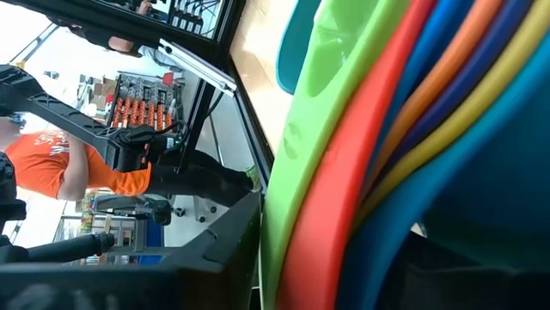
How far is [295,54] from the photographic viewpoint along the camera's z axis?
0.542 ft

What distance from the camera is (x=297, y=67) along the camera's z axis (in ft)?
0.553

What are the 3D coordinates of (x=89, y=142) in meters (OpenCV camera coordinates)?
(-0.348, -0.022, 0.528)

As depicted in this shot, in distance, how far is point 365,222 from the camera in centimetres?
6.8

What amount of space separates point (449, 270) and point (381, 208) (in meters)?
0.020

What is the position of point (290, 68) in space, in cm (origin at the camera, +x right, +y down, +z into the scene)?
(1.0, -5.2, 17.0)

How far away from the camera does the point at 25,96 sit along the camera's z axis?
1.712 ft

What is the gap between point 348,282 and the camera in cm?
6.8

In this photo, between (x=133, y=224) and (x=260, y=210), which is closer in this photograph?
(x=260, y=210)

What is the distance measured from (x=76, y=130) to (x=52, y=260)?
24.6 cm

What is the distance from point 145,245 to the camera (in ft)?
9.928

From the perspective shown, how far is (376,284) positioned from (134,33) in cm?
47.7

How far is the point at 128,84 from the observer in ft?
15.910

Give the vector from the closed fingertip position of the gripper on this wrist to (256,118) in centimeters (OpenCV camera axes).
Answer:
(-3.0, -6.2, 23.0)

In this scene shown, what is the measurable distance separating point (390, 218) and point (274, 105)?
24.4cm

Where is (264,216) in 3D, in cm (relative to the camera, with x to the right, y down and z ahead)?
(-0.3, 2.0, 9.0)

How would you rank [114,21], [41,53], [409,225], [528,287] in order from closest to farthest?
[528,287] → [409,225] → [114,21] → [41,53]

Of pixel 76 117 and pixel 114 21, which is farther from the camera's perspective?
pixel 76 117

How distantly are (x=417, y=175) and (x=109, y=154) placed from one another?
0.572 metres

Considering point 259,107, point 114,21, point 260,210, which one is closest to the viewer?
point 260,210

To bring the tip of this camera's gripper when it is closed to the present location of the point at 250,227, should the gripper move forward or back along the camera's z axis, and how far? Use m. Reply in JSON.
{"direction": "back", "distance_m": 0.035}

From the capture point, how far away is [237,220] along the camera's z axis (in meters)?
0.077

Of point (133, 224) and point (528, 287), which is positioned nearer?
point (528, 287)

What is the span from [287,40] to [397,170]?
12.2cm

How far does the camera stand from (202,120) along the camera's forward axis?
56.0cm

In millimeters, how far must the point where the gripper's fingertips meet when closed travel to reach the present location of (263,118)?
218

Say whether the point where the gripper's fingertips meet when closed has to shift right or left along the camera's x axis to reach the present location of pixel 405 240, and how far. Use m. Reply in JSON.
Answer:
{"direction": "right", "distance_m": 0.020}
